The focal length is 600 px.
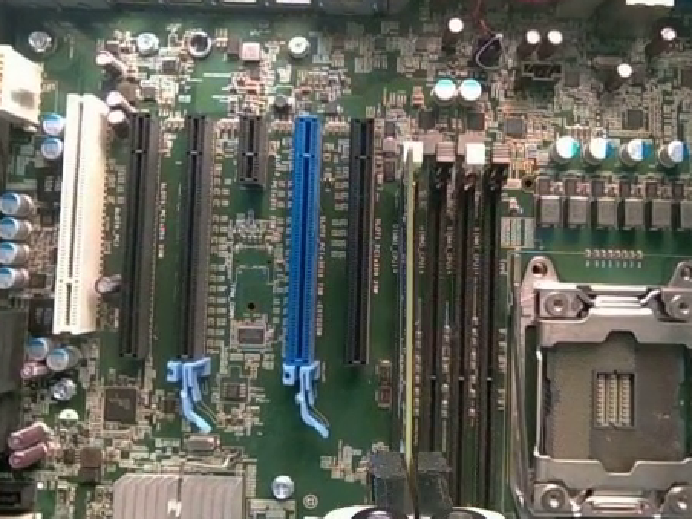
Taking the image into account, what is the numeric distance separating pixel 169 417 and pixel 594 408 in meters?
0.158

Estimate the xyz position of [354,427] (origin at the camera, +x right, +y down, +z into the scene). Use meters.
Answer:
(0.003, 0.062, 0.226)

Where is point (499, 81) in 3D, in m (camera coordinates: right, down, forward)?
(0.059, -0.068, 0.226)

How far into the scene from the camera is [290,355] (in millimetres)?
220

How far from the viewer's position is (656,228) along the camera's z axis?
0.716 ft

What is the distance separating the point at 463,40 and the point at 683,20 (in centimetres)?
8.7

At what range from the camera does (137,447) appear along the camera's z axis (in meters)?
0.230

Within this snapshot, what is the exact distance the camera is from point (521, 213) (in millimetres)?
225

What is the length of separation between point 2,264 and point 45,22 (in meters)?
0.095

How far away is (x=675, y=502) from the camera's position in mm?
213

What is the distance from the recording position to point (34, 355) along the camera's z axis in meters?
0.225

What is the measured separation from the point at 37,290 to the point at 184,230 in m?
0.061

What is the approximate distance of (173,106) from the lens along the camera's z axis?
0.765ft

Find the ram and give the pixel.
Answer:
(409, 276)

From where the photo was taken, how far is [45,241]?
234 mm
